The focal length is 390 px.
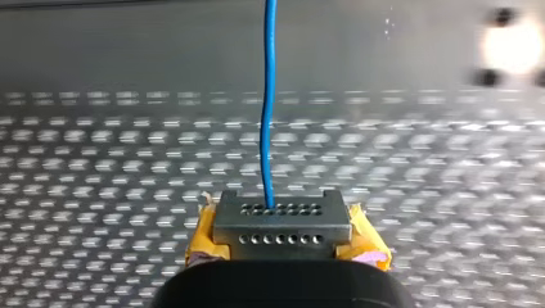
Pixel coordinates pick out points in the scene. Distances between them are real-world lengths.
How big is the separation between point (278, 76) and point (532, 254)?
18.5cm

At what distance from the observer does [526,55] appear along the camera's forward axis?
197 millimetres

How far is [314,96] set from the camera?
0.222 m

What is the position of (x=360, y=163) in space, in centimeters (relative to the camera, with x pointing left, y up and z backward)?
(-5.1, 0.1, -23.0)

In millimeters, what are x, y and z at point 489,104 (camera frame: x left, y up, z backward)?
(-115, 32, -207)

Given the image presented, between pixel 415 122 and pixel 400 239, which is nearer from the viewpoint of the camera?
pixel 415 122

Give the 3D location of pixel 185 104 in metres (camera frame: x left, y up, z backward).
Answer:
(0.054, 0.037, -0.237)

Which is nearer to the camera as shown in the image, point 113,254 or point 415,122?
point 415,122

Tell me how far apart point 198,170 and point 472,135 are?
163 millimetres

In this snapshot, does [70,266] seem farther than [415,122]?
Yes

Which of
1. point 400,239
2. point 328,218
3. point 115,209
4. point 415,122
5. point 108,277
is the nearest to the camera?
point 328,218

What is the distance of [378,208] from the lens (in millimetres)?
238

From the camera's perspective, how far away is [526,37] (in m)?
0.194

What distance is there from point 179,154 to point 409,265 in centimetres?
16.3

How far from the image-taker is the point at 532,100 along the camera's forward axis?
0.667ft

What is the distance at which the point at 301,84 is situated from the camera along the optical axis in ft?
0.724

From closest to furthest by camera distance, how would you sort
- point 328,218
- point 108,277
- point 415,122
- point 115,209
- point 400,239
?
point 328,218, point 415,122, point 400,239, point 115,209, point 108,277

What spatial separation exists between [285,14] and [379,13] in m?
0.049

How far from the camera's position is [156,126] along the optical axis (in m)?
0.245

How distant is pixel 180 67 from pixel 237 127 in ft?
0.159

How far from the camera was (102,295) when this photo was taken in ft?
0.984

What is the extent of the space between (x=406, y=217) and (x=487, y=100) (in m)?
0.080

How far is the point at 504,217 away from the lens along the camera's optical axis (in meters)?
0.227
